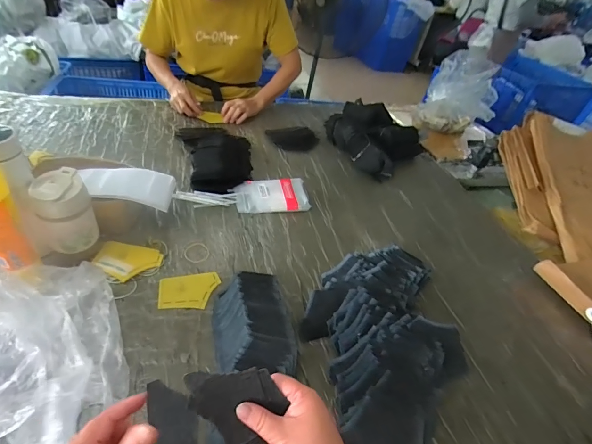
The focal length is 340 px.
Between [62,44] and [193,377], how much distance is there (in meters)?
2.216

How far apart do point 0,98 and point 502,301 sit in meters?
1.413

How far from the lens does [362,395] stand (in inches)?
18.27

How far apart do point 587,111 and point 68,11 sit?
3187 millimetres

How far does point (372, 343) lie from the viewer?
1.626 ft

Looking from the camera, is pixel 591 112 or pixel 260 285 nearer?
pixel 260 285

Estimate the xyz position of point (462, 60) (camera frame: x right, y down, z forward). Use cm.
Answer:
(51.5, -50.8, 112.6)

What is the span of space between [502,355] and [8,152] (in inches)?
32.68

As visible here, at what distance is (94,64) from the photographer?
1.826m

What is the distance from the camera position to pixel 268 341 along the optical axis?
47.8 centimetres

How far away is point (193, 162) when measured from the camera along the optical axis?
0.823m

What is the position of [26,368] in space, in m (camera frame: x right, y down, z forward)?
(-0.324, 0.177, 0.368)

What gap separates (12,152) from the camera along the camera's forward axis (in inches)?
17.82

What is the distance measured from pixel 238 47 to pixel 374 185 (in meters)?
0.626

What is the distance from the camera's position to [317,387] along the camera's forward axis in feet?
1.596

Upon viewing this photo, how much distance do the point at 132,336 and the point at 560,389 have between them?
65.7 centimetres

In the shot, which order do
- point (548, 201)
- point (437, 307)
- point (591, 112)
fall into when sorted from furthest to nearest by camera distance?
point (591, 112) → point (548, 201) → point (437, 307)

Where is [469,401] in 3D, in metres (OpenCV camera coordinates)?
(0.242, 0.255, 0.509)

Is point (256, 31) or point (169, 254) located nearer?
point (169, 254)

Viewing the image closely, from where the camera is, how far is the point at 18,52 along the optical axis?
133.2cm

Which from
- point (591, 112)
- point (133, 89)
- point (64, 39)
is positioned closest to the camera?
point (133, 89)

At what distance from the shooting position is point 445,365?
522 mm

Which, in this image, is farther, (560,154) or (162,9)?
(162,9)
